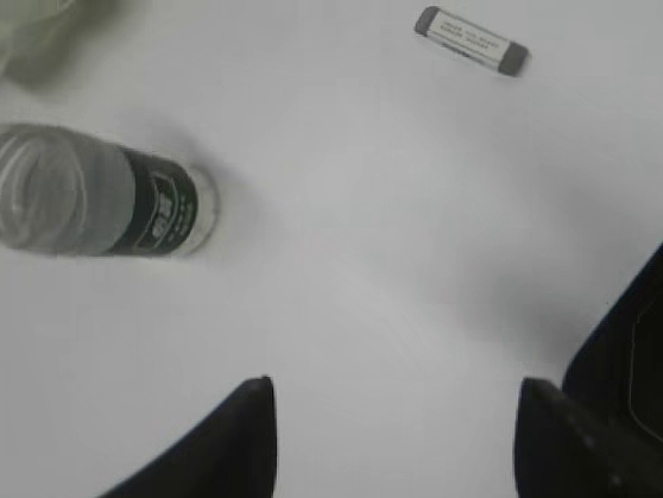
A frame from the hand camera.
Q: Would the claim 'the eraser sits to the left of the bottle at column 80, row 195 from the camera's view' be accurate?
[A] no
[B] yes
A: A
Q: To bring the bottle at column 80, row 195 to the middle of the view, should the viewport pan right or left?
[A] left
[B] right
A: A
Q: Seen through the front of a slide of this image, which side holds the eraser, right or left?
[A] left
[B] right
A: B
